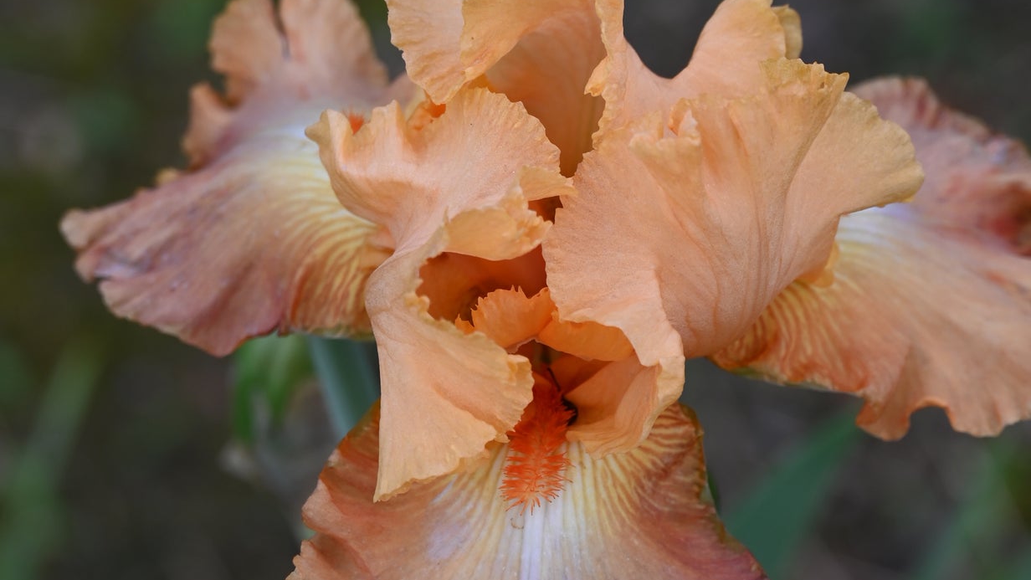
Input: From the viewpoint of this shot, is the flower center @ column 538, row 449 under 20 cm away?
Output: No
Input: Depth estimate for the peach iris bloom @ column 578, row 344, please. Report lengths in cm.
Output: I'd estimate 31.7 cm.
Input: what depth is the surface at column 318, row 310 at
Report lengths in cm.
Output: It's roughly 32.2 cm from the lens.
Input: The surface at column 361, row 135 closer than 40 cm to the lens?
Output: Yes
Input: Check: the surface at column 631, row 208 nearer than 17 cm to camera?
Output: No
